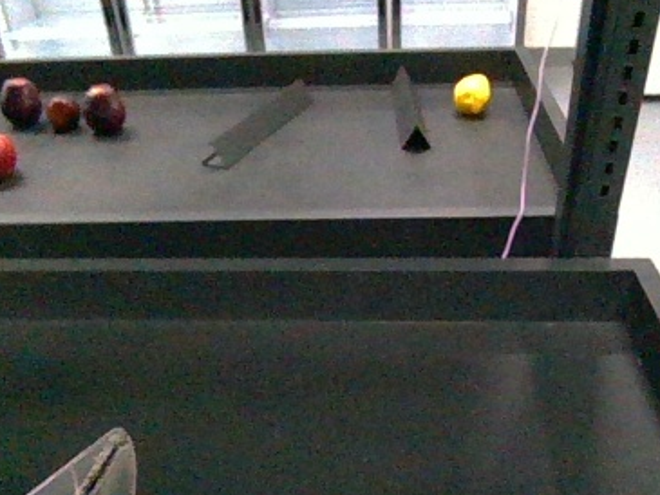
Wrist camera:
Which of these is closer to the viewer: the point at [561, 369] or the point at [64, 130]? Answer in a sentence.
In the depth comparison of the point at [561, 369] and the point at [64, 130], the closer one is the point at [561, 369].

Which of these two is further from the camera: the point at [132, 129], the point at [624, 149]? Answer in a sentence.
In this photo, of the point at [132, 129] and the point at [624, 149], the more distant one is the point at [132, 129].

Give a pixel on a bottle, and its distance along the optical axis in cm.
I can't tell, because I don't see any bottle.

